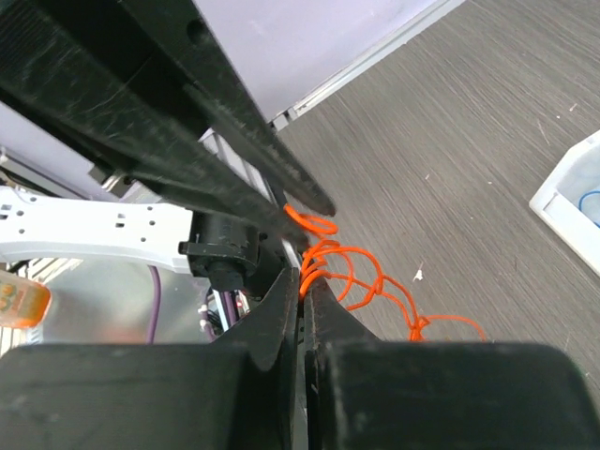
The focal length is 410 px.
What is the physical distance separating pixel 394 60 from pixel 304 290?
0.55m

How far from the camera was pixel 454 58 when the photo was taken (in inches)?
21.00

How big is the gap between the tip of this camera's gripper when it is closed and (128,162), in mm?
81

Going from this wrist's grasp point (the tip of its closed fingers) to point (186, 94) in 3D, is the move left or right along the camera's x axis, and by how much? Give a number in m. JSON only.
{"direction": "left", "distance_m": 0.039}

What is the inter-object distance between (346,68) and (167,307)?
0.46 metres

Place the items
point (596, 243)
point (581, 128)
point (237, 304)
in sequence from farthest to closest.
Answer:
point (237, 304)
point (581, 128)
point (596, 243)

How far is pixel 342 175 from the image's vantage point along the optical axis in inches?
21.14

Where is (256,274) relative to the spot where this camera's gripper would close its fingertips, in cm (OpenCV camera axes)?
(-4.8, 3.4, 29.7)

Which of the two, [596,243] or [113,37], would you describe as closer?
[113,37]

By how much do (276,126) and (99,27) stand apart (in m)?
0.56

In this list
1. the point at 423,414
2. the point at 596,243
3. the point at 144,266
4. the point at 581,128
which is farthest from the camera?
the point at 144,266

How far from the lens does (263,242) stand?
0.51m

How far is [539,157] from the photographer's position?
42.3 cm

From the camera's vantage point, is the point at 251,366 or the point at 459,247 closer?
the point at 251,366

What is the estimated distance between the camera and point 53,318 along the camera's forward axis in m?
0.70

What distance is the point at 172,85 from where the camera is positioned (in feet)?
0.45

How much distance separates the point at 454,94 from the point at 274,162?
17.18 inches

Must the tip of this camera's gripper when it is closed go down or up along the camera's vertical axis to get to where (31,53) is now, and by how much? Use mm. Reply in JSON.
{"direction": "up", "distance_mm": 65}

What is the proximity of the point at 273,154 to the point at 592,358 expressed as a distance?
1.115 feet

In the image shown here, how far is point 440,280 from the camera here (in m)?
0.42

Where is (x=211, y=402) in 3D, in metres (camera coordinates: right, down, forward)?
(-0.007, 0.014, 0.032)

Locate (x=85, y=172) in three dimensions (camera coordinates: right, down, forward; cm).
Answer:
(-35.4, -8.7, 67.5)

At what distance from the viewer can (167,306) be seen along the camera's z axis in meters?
0.59

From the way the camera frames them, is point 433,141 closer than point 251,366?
No

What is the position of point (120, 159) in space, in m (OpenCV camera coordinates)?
(-0.069, -0.025, 0.158)

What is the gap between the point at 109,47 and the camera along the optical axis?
0.398ft

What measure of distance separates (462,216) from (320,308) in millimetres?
376
